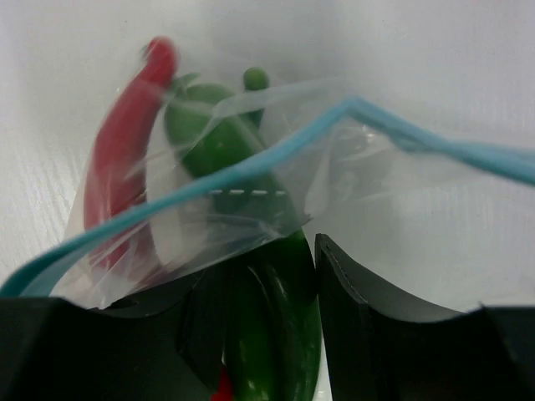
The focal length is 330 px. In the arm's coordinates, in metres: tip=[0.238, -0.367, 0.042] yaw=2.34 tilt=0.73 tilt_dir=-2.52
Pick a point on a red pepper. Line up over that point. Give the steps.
Red pepper: at (115, 171)
Spot straight below the gripper: (273, 243)
Gap right in the picture ≈ -0.071 m
Gap up in the picture ≈ 0.033 m
Picture right, in the arm's axes = (cos(yaw), sin(yaw)) = (cos(2.34), sin(2.34)) = (-0.696, 0.718)
Picture up, in the arm's axes = (-sin(yaw), cos(yaw)) = (-0.718, -0.696)
Move = gap right * picture right + gap up * picture up = -0.071 * (-0.696, 0.718) + 0.033 * (-0.718, -0.696) = (0.026, -0.074) m
New position = tip + move = (0.238, -0.367) + (0.026, -0.074) = (0.264, -0.441) m
Length of the move = sqrt(0.026^2 + (-0.074)^2) = 0.078 m
Lined up to begin with (within 0.02 m)? 0.078 >= 0.02, so no
